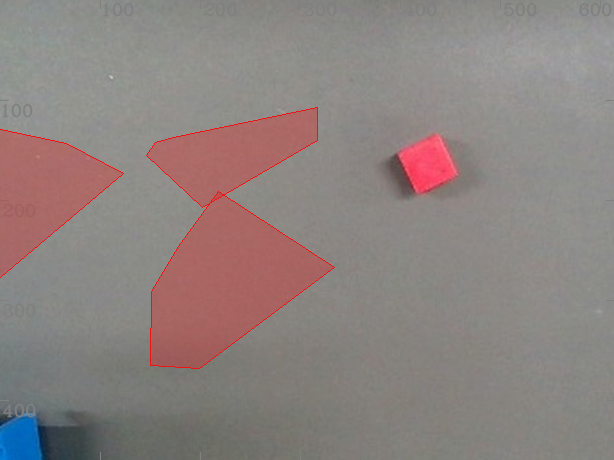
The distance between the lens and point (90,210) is 60.8 centimetres.
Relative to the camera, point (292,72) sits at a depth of 57.5 centimetres.
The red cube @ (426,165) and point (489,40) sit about 11.6 centimetres from each other.
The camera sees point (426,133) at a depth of 56.9 centimetres.
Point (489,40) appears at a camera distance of 55.5 centimetres.
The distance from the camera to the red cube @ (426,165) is 54.0 centimetres.
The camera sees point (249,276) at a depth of 60.0 centimetres.
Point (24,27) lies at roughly 59.5 centimetres from the camera.
